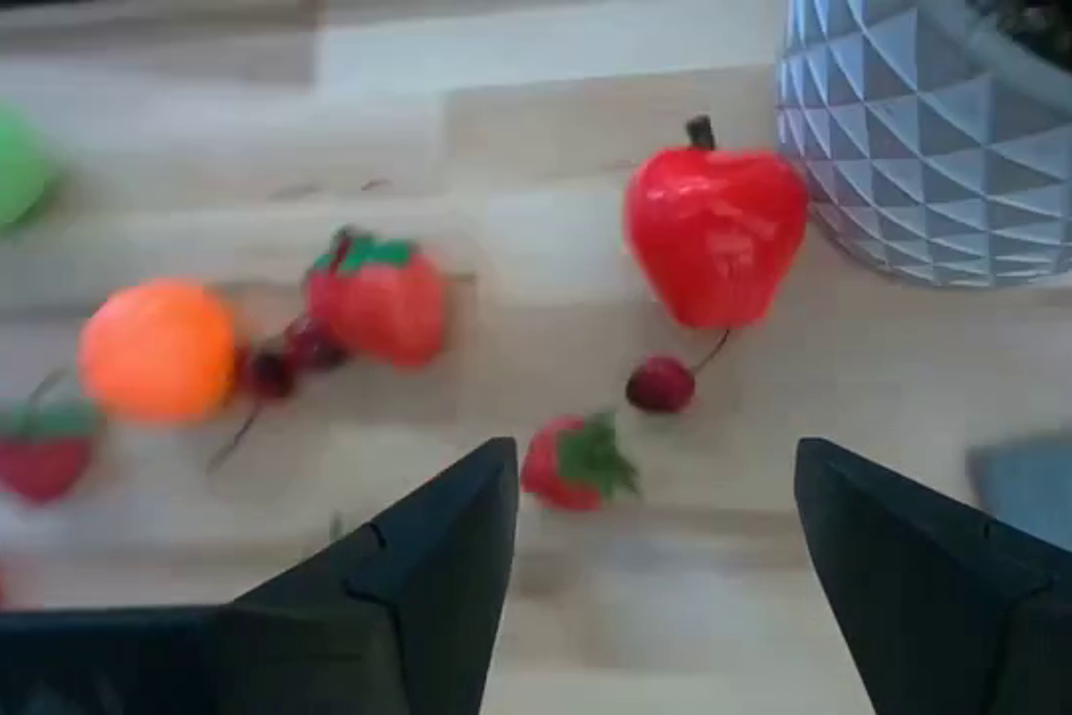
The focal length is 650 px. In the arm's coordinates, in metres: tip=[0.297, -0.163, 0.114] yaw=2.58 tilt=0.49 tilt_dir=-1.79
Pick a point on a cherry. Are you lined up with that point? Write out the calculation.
Cherry: at (658, 384)
Where the gripper would land: (701, 439)
Gap right in the image ≈ -0.014 m
Gap up in the image ≈ 0.018 m
Image right, in the arm's axes = (cos(yaw), sin(yaw)) = (cos(2.58), sin(2.58)) = (-0.846, 0.533)
Image up, in the arm's axes = (-sin(yaw), cos(yaw)) = (-0.533, -0.846)
Move = gap right * image right + gap up * image up = -0.014 * (-0.846, 0.533) + 0.018 * (-0.533, -0.846) = (0.002, -0.023) m
Target = tip + move = (0.297, -0.163) + (0.002, -0.023) = (0.299, -0.186) m
Length of the move = sqrt(0.002^2 + (-0.023)^2) = 0.023 m
Lined up (within 0.02 m)? 0.023 >= 0.02, so no
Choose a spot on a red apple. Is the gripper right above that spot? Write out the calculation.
Red apple: at (715, 227)
Where the gripper would land: (701, 439)
Gap right in the image ≈ 0.007 m
Gap up in the image ≈ 0.062 m
Image right, in the arm's axes = (cos(yaw), sin(yaw)) = (cos(2.58), sin(2.58)) = (-0.846, 0.533)
Image up, in the arm's axes = (-sin(yaw), cos(yaw)) = (-0.533, -0.846)
Move = gap right * image right + gap up * image up = 0.007 * (-0.846, 0.533) + 0.062 * (-0.533, -0.846) = (-0.039, -0.049) m
Target = tip + move = (0.297, -0.163) + (-0.039, -0.049) = (0.258, -0.212) m
Length of the move = sqrt((-0.039)^2 + (-0.049)^2) = 0.063 m
Lined up (within 0.02 m)? 0.063 >= 0.02, so no
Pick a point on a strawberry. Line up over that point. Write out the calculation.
Strawberry: at (572, 461)
Where the gripper would land: (701, 439)
Gap right in the image ≈ -0.040 m
Gap up in the image ≈ -0.008 m
Image right, in the arm's axes = (cos(yaw), sin(yaw)) = (cos(2.58), sin(2.58)) = (-0.846, 0.533)
Image up, in the arm's axes = (-sin(yaw), cos(yaw)) = (-0.533, -0.846)
Move = gap right * image right + gap up * image up = -0.040 * (-0.846, 0.533) + (-0.008) * (-0.533, -0.846) = (0.038, -0.015) m
Target = tip + move = (0.297, -0.163) + (0.038, -0.015) = (0.335, -0.178) m
Length of the move = sqrt(0.038^2 + (-0.015)^2) = 0.041 m
Lined up before the move (within 0.02 m)? 0.041 >= 0.02, so no
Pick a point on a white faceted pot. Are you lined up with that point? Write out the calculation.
White faceted pot: at (993, 138)
Where the gripper would land: (701, 439)
Gap right in the image ≈ 0.060 m
Gap up in the image ≈ 0.060 m
Image right, in the arm's axes = (cos(yaw), sin(yaw)) = (cos(2.58), sin(2.58)) = (-0.846, 0.533)
Image up, in the arm's axes = (-sin(yaw), cos(yaw)) = (-0.533, -0.846)
Move = gap right * image right + gap up * image up = 0.060 * (-0.846, 0.533) + 0.060 * (-0.533, -0.846) = (-0.083, -0.019) m
Target = tip + move = (0.297, -0.163) + (-0.083, -0.019) = (0.214, -0.182) m
Length of the move = sqrt((-0.083)^2 + (-0.019)^2) = 0.085 m
Lined up (within 0.02 m)? 0.085 >= 0.02, so no
